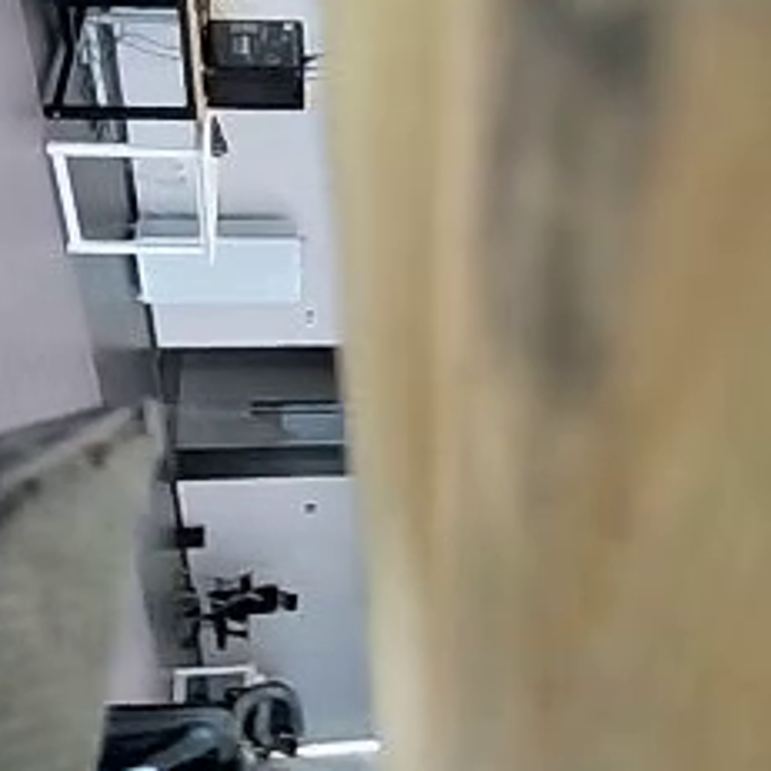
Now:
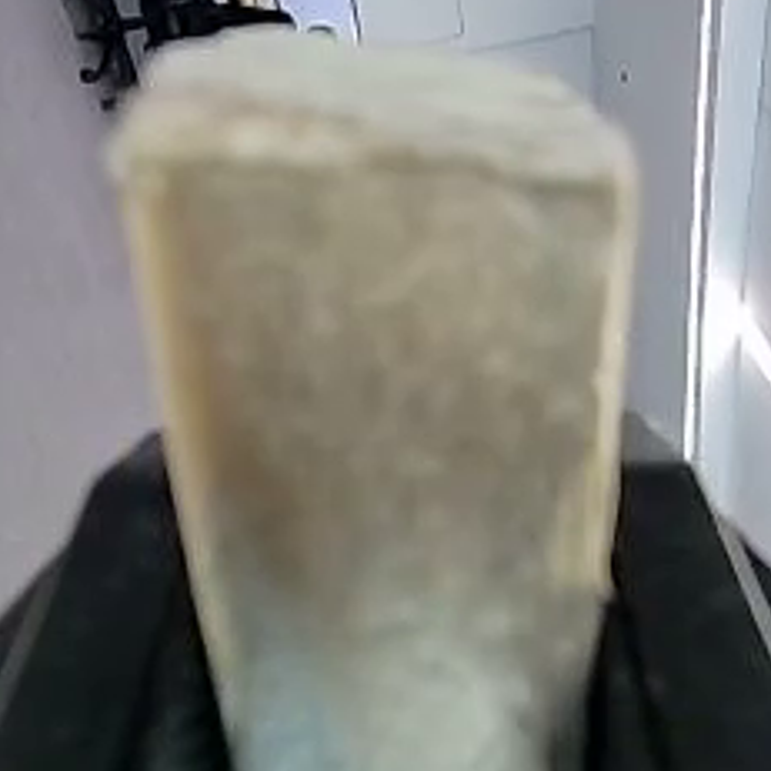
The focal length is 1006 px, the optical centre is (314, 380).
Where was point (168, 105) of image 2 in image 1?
moved
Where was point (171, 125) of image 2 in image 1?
moved
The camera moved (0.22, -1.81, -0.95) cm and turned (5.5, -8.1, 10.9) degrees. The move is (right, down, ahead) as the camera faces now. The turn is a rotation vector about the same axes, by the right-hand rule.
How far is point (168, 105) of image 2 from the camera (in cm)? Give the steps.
Same point in image 1: it moved, so can't triangulate
Estimated depth: about 5.9 cm
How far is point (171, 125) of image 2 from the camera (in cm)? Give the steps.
Same point in image 1: it moved, so can't triangulate
Estimated depth: about 5.7 cm
